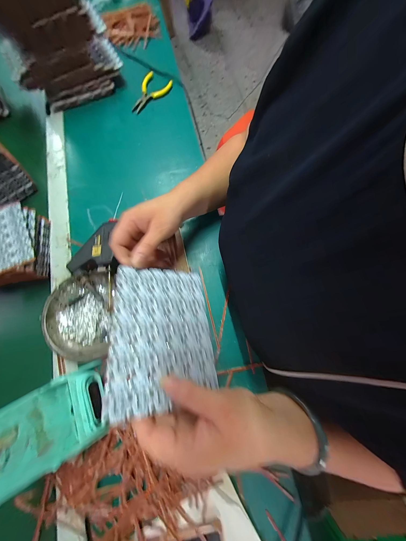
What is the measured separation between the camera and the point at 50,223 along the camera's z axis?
0.35 meters

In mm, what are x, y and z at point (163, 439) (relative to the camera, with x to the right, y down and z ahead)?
(-32, 138, 144)

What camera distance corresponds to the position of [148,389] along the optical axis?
0.524 ft

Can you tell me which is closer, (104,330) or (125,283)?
(125,283)

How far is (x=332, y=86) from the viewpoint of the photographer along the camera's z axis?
140mm

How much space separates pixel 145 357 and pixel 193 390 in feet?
0.18

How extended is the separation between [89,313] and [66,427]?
153 mm

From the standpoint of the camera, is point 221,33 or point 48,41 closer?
point 48,41

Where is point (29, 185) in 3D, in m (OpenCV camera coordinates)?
(-0.357, -0.176, 0.364)

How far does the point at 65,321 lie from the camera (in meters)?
0.30

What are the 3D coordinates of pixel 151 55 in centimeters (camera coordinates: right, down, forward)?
(-15.0, -63.1, 51.8)

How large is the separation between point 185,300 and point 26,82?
58.3cm

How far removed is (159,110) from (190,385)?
608 mm

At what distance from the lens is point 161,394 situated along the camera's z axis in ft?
0.53

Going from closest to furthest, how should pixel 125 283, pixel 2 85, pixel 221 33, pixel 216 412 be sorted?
1. pixel 216 412
2. pixel 125 283
3. pixel 2 85
4. pixel 221 33

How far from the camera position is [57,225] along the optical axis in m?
0.35

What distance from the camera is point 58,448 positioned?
0.22 metres

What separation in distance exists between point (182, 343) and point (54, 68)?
61.1 cm

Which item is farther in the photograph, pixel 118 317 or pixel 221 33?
pixel 221 33

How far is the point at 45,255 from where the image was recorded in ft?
1.08

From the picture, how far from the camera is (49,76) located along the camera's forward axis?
38.0cm

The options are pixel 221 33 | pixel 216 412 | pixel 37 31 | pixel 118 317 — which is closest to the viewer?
pixel 216 412

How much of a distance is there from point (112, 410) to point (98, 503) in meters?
0.24
